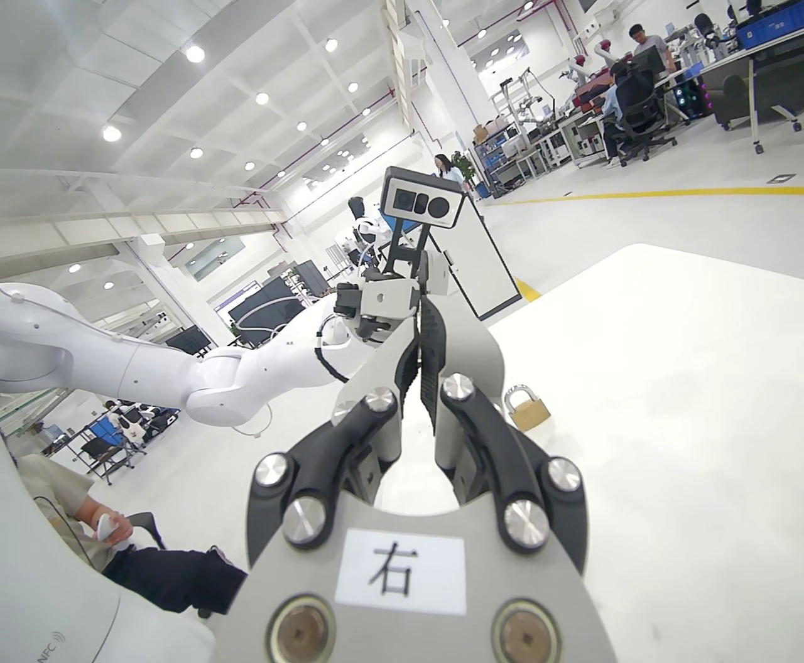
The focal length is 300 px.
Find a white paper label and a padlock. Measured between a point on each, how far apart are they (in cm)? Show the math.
White paper label: pixel (386, 569), depth ≈ 5.9 cm
Padlock: pixel (531, 413), depth ≈ 35.8 cm
Difference in the image plane ≈ 17.9 cm
Depth difference = 35.8 - 5.9 = 29.9 cm
Straight-line distance = √(difference in the image plane² + depth difference²) = √(17.9² + 29.9²) = 34.8 cm
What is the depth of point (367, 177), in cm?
640.8
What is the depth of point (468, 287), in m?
2.197
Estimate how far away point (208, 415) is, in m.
0.472
